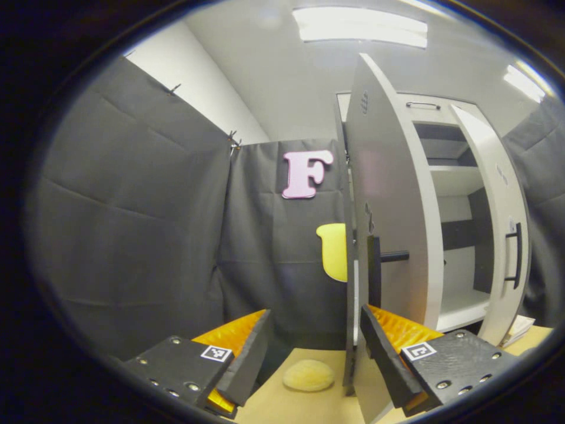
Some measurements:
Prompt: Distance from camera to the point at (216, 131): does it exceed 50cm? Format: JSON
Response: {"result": true}

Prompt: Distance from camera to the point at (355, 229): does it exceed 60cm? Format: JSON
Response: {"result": false}

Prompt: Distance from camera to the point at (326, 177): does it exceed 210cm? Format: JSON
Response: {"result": false}

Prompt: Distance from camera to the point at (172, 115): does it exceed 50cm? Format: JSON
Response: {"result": true}

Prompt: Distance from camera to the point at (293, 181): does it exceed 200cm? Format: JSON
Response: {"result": false}

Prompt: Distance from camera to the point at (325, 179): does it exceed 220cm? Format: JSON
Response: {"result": false}

